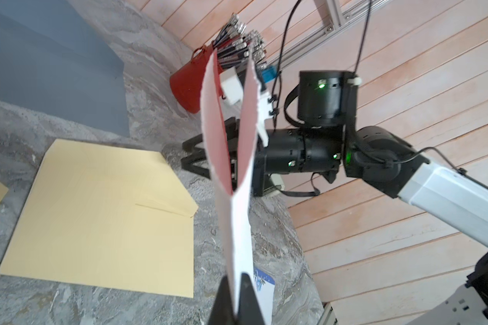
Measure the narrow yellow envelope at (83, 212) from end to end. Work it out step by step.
Physical size ≈ 20.9 cm
Endpoints: (24, 205), (192, 227)
Size in the image = sqrt((192 - 24)^2 + (227 - 205)^2) = 169 px
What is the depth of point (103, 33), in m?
0.410
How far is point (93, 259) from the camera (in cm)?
25.6
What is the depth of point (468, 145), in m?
0.651
